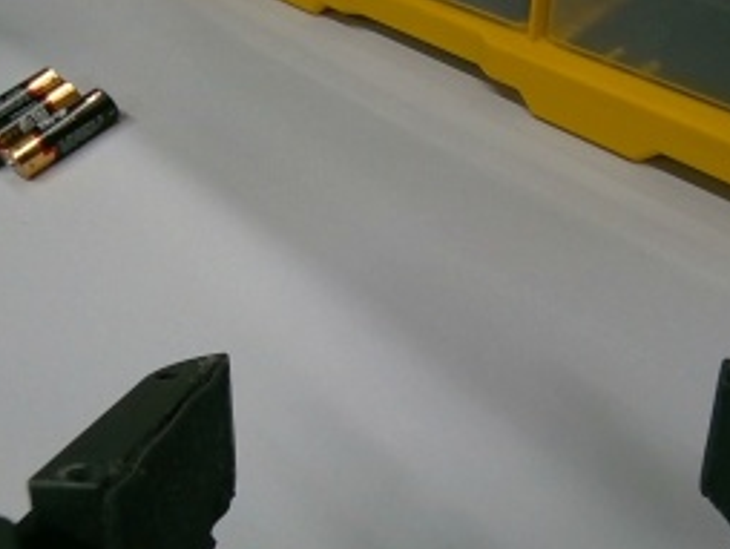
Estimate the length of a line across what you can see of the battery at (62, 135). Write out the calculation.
Physical size ~ 4.9 cm
Opposite edges: (14, 170), (110, 101)
Size in the image = sqrt((110 - 14)**2 + (170 - 101)**2) = 118 px
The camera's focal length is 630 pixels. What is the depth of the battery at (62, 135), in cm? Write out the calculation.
Distance from the camera = focal length * physical size / size in the image = 630 * 4.9 / 118 = 26.2 cm
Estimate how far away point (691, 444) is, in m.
0.164
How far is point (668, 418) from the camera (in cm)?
16.8
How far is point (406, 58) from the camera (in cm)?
29.0
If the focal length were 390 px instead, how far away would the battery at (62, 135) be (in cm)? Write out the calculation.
Distance from the camera = focal length * physical size / size in the image = 390 * 4.9 / 118 = 16.2 cm
